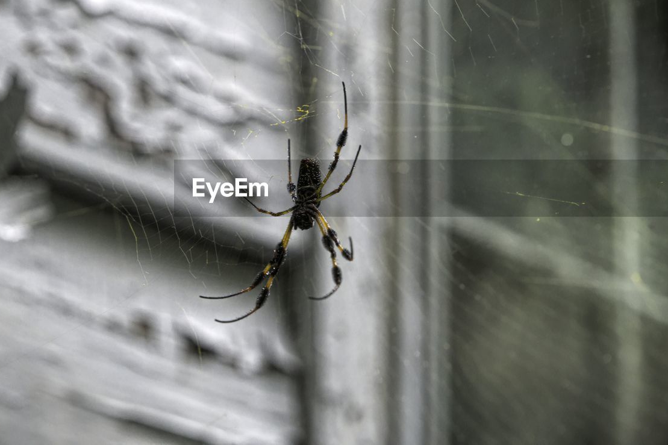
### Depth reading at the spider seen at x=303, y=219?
210 millimeters

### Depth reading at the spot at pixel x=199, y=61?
222 millimeters

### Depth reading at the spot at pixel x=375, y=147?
249 millimeters

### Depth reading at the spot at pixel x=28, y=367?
212 millimeters

